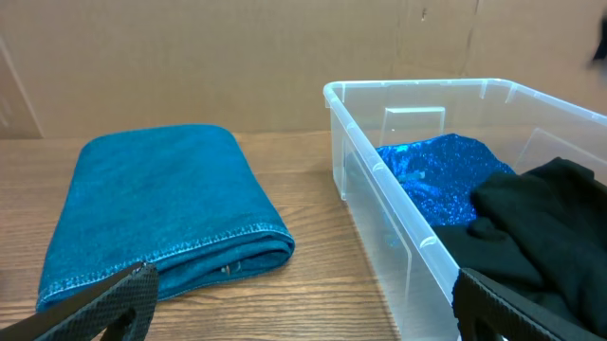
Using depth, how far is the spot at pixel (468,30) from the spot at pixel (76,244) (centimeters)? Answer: Roughly 67.0 centimeters in a straight line.
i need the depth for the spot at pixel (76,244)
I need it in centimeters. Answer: Close to 26.9 centimeters.
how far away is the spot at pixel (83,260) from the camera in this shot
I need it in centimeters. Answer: Approximately 25.4 centimeters.
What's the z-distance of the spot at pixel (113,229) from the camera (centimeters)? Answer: I'd estimate 28.3 centimeters.
